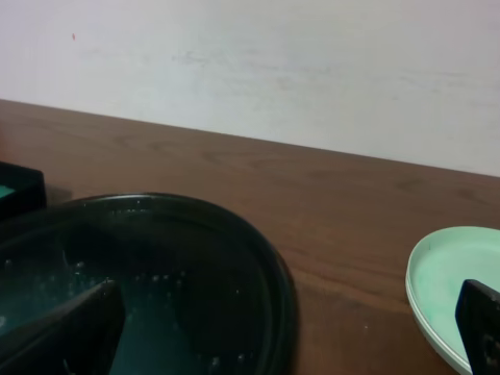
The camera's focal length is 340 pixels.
Weighing the plate @ x=490, y=255 against the wet black tray @ x=196, y=267, the one closer to the hand is the wet black tray.
